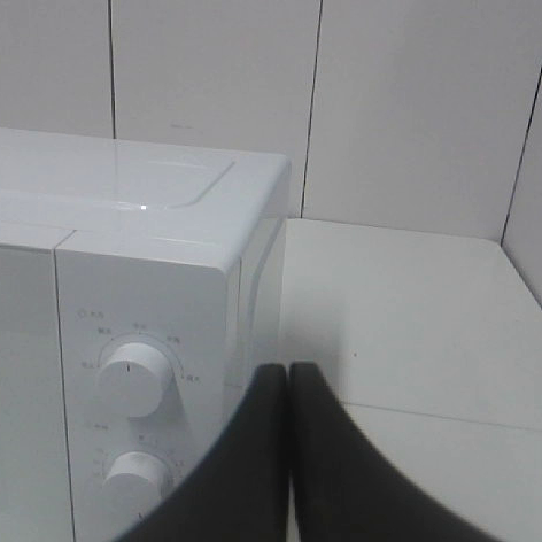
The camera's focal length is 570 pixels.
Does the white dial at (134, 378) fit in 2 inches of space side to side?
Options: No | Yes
Yes
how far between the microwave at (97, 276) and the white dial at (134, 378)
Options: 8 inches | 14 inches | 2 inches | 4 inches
2 inches
